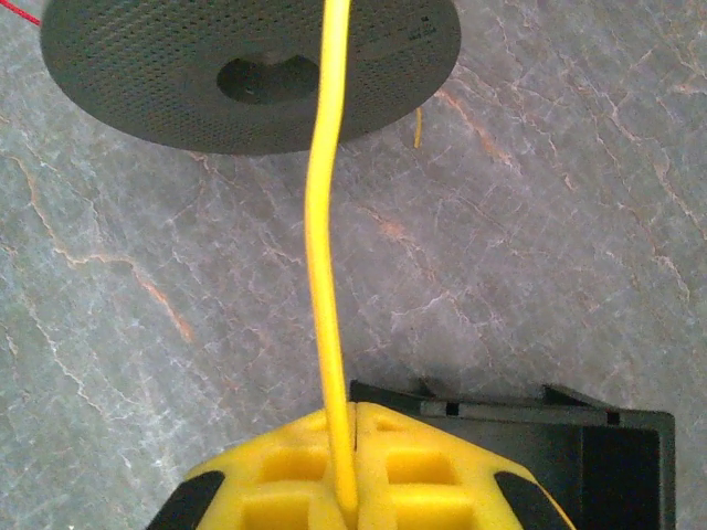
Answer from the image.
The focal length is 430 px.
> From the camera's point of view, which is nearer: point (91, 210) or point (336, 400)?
point (336, 400)
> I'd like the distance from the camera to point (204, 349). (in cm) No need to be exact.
31
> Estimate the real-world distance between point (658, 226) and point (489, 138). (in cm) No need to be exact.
15
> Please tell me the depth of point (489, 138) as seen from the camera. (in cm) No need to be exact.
33
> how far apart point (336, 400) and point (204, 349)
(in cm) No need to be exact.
28
